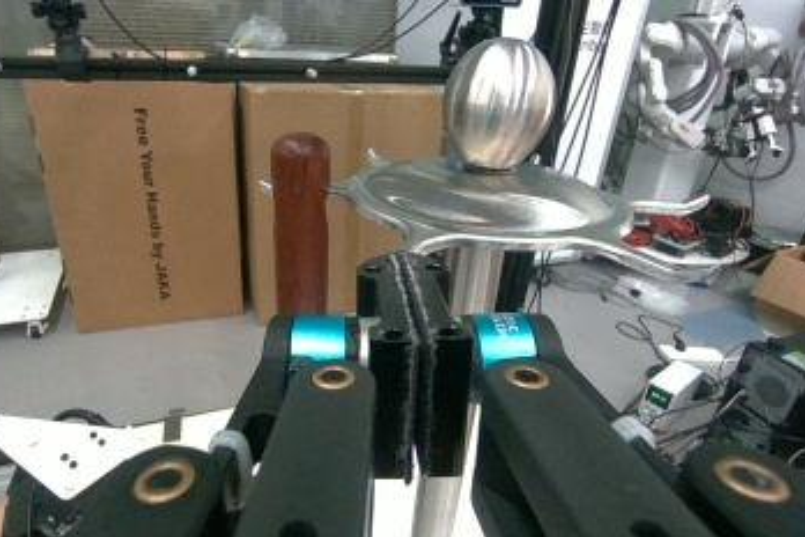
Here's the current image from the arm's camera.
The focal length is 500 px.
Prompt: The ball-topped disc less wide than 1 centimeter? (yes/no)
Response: no

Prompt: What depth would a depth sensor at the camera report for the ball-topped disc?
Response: About 14.0 centimeters.

